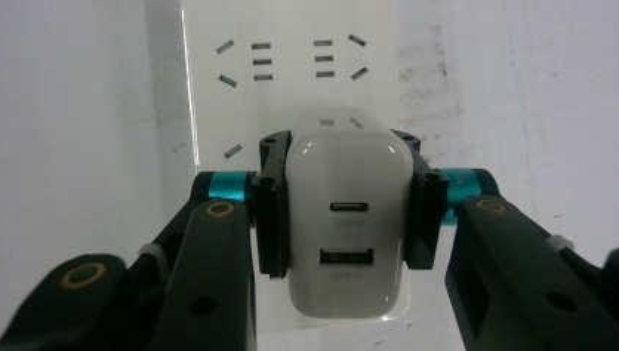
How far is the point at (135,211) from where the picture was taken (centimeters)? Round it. 16 centimeters
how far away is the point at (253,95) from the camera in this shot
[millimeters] 130 millimeters
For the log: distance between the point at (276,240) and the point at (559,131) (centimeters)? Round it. 17 centimeters
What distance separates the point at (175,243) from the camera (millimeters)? 76 millimeters
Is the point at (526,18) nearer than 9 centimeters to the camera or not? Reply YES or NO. NO
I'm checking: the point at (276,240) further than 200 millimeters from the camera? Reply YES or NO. NO
